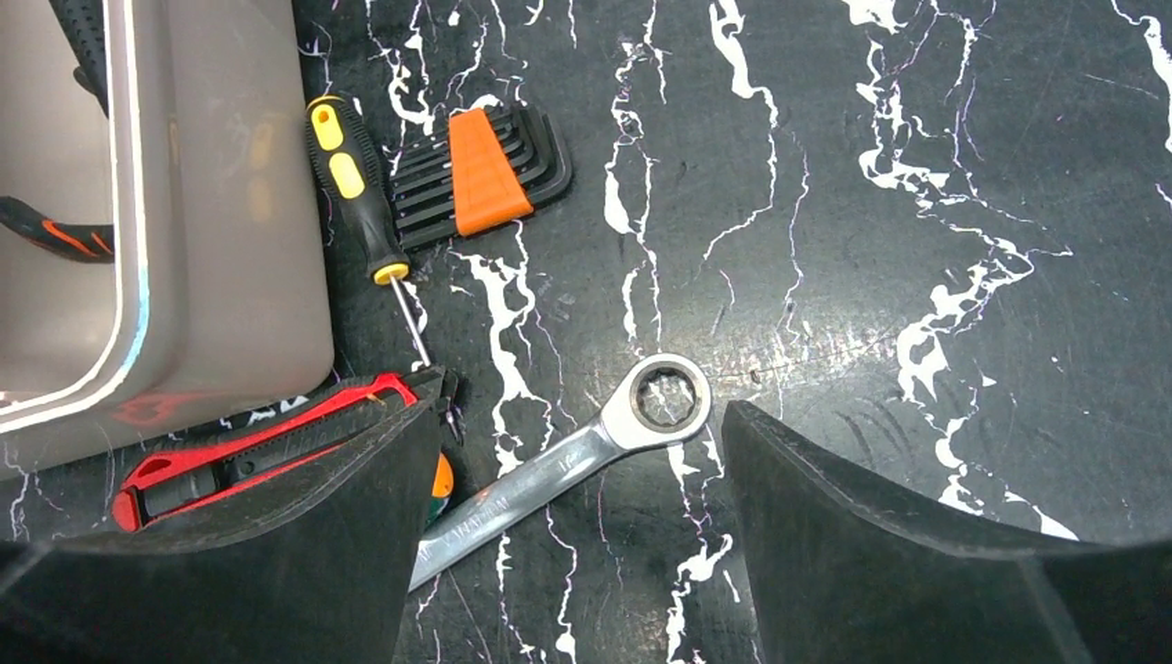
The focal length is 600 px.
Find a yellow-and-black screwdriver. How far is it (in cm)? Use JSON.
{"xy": [343, 158], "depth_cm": 24.4}
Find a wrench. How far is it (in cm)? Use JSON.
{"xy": [621, 432], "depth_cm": 21.6}
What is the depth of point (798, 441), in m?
0.111
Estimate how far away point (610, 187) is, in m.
0.244
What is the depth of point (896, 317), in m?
0.213
